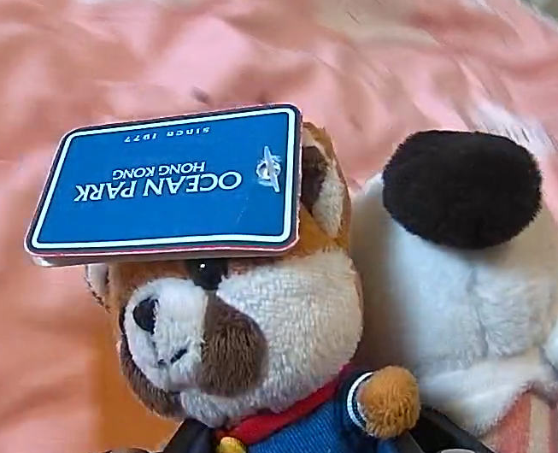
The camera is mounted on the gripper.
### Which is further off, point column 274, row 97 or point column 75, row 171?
Point column 274, row 97, by depth.

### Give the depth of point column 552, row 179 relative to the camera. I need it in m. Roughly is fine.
Maybe 0.74 metres.

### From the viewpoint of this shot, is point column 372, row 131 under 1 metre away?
yes

